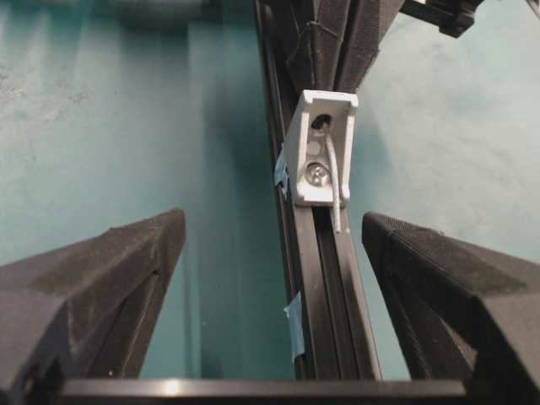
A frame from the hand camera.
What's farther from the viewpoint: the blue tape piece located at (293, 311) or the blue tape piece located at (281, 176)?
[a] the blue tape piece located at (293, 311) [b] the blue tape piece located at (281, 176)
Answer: b
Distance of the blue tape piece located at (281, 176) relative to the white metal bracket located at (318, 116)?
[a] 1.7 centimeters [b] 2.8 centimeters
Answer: b
